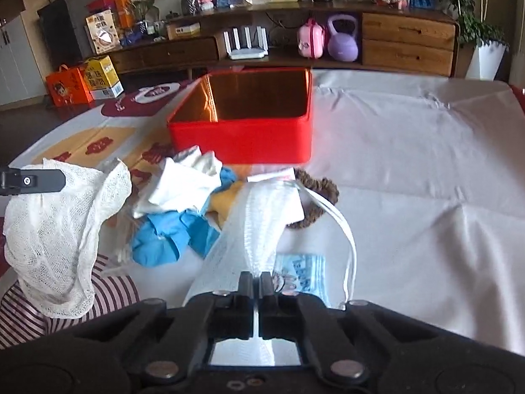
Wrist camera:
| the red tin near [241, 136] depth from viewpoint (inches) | 14.3 |
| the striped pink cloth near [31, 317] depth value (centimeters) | 24.8 |
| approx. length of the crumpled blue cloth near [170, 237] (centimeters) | 8.2 |
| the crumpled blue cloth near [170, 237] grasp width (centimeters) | 4.8 |
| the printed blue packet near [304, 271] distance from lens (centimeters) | 25.8 |
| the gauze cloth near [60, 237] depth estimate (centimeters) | 22.2 |
